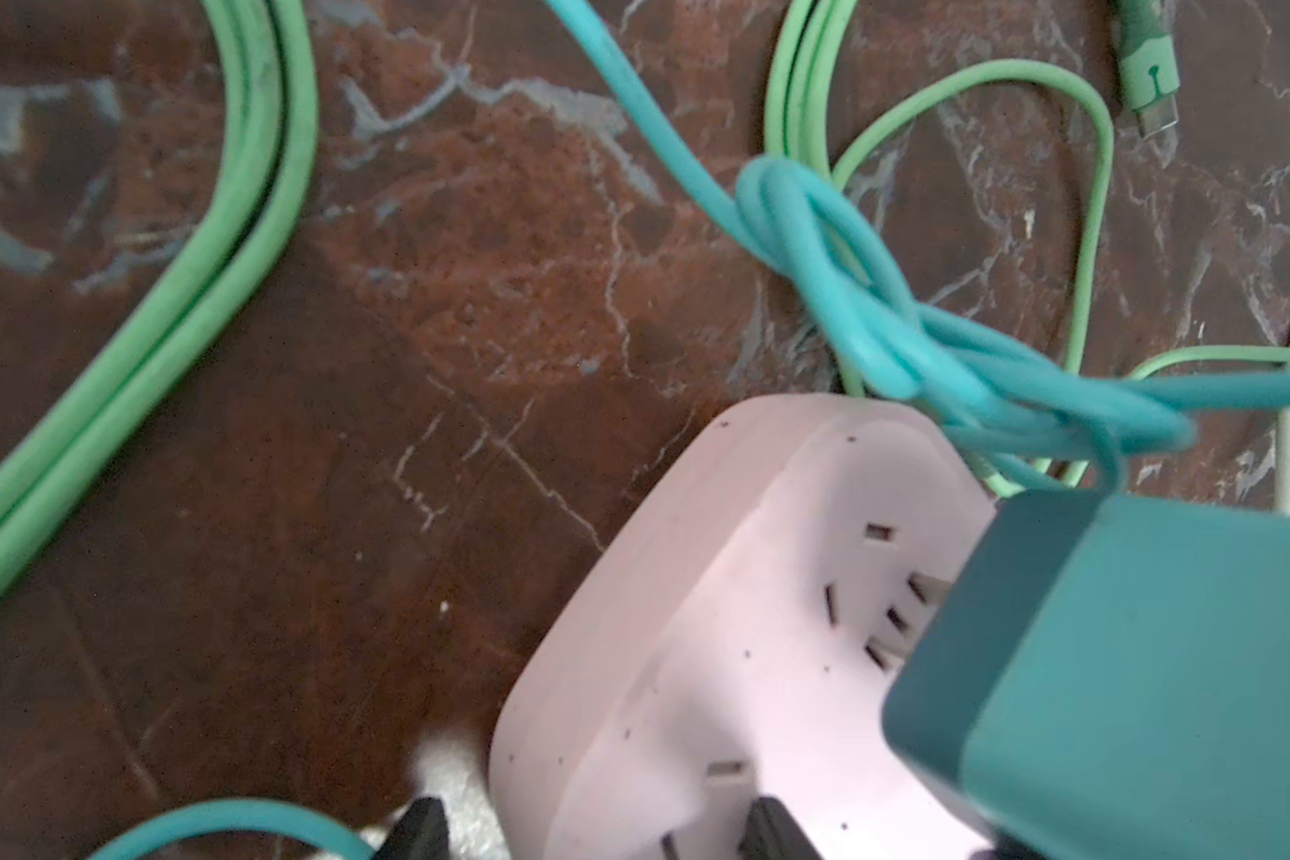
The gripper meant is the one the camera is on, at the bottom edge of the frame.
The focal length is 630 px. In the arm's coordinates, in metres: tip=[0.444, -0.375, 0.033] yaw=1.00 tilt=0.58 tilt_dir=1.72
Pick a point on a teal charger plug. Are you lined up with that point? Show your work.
Teal charger plug: pixel (1192, 692)
Spot straight below the gripper: (590, 840)
Gap right in the image ~ 0.037 m
Gap up in the image ~ 0.035 m
Image right, in the arm's axes = (cos(yaw), sin(yaw)) = (cos(1.00), sin(1.00)) = (0.540, 0.841)
Image up, in the arm's axes = (-sin(yaw), cos(yaw)) = (-0.841, 0.540)
Move = gap right * image right + gap up * image up = 0.037 * (0.540, 0.841) + 0.035 * (-0.841, 0.540) = (-0.009, 0.050) m
Target = tip + move = (0.444, -0.375) + (-0.009, 0.050) = (0.435, -0.325) m
Distance to move = sqrt((-0.009)**2 + 0.050**2) = 0.051 m
Lined up (within 0.02 m)? 0.051 >= 0.02, so no
